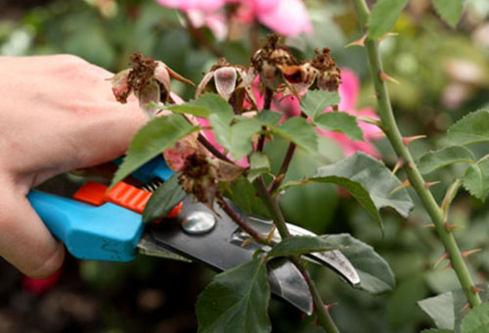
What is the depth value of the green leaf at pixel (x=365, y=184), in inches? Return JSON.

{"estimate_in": 16.4}

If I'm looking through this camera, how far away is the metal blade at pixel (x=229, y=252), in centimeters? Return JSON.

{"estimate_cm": 43.3}

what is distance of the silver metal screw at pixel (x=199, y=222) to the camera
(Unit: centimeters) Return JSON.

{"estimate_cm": 45.3}

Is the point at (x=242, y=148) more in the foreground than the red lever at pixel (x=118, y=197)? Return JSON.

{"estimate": true}

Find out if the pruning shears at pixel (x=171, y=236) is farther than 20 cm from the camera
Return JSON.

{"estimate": true}

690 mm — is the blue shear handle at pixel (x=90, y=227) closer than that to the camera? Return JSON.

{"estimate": true}

